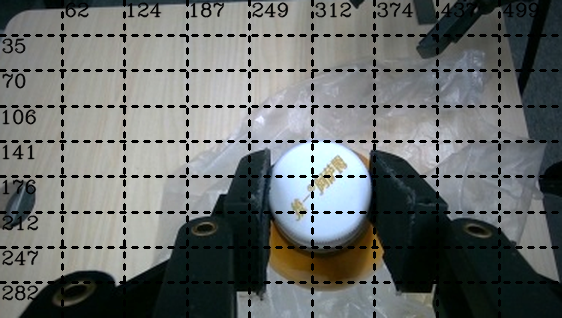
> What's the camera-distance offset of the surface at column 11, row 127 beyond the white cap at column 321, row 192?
Roughly 11.0 inches.
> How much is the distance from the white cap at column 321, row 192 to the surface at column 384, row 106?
Roughly 9.8 inches.
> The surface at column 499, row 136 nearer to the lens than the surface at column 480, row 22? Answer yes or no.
Yes.
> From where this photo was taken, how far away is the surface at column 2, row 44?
Roughly 16.0 inches.
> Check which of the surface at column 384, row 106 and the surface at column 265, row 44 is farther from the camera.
The surface at column 265, row 44.
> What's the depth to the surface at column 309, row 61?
Roughly 13.7 inches.
